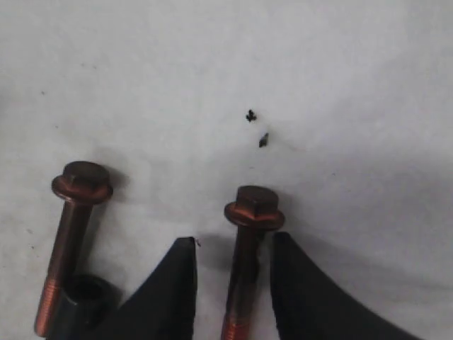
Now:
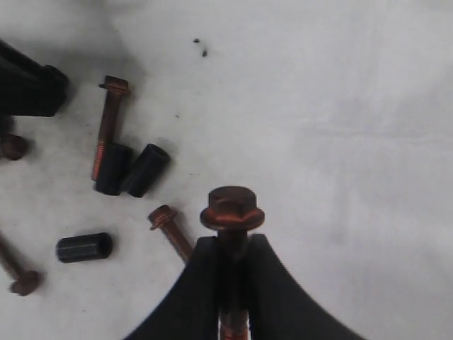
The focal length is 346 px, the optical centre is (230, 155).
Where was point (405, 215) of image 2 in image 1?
out of view
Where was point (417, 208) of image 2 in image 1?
out of view
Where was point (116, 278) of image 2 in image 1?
out of view
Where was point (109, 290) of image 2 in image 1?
out of view
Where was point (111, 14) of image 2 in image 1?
out of view
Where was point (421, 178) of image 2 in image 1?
out of view
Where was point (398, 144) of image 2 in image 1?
out of view
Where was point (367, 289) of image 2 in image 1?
out of view
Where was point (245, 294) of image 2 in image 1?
on the gripper
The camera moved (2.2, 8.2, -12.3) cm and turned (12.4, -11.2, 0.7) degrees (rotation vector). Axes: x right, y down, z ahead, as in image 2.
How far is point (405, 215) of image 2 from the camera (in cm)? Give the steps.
Match in image 1: out of view, so can't triangulate
Depth ≈ 20.0 cm
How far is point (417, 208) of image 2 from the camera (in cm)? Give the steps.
Match in image 1: out of view, so can't triangulate
Depth ≈ 19.8 cm
